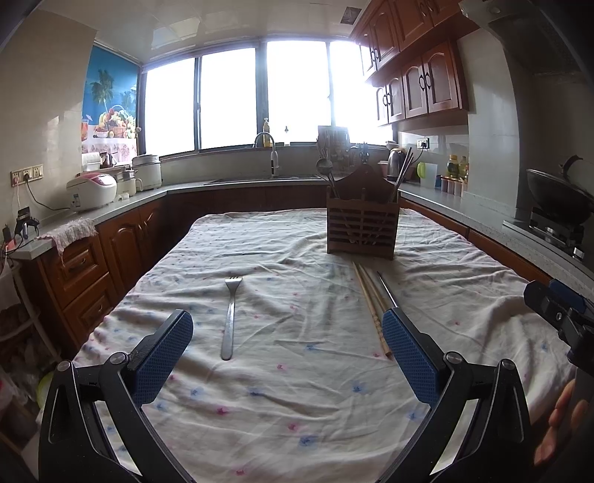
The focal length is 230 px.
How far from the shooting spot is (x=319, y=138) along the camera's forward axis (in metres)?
1.697

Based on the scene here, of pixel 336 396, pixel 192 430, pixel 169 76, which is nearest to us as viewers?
pixel 192 430

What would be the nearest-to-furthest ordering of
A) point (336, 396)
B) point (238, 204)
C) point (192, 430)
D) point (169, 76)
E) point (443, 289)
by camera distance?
point (192, 430) < point (336, 396) < point (443, 289) < point (238, 204) < point (169, 76)

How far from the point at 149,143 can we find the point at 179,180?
656 millimetres

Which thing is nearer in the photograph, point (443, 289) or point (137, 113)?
point (443, 289)

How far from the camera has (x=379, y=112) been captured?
166.6 cm

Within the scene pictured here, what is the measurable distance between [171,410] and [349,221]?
1.372 feet

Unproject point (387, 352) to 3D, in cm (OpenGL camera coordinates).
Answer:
(11.1, -11.8, -21.3)

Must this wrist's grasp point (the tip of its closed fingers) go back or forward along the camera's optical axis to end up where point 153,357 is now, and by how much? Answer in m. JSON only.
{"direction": "back", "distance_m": 0.064}

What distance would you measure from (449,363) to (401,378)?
16.3 cm

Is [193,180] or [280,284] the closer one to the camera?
[280,284]

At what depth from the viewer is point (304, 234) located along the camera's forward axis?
0.577m

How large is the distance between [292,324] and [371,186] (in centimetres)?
33.6

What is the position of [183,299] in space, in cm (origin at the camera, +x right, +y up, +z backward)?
(-15.5, -8.5, -31.9)

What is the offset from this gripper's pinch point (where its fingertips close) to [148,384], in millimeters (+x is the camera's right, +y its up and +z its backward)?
(-48, -15, 72)

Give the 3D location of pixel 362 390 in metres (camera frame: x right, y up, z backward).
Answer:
(0.072, -0.136, -0.172)

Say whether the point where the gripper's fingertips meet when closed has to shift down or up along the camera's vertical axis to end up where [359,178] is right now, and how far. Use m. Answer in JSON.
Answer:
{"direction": "up", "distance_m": 0.174}

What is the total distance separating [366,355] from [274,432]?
127 millimetres

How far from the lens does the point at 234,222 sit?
71.5 cm

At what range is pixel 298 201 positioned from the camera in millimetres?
1466

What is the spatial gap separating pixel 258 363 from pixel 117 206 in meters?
1.243

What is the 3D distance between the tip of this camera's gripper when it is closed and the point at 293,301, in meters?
0.191

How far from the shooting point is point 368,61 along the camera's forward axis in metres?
1.382

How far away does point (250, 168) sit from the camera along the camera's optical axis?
75.52 inches

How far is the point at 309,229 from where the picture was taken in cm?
62.2

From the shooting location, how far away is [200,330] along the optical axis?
0.845ft

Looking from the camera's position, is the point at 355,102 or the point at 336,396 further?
the point at 355,102
